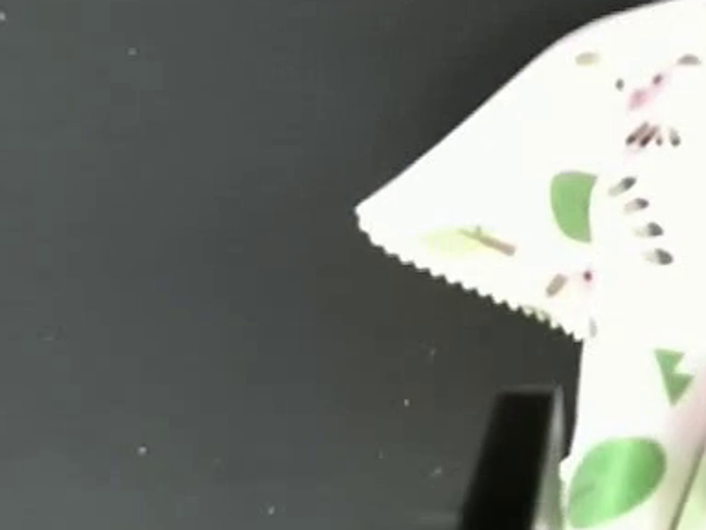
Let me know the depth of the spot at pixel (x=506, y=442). approximately 14.0 cm
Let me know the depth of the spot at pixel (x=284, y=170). approximately 26.7 cm
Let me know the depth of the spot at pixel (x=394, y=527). approximately 30.3 cm
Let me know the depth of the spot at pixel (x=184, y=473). approximately 30.6 cm
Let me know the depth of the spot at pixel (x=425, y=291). approximately 27.3 cm
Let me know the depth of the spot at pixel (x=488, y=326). approximately 27.5 cm
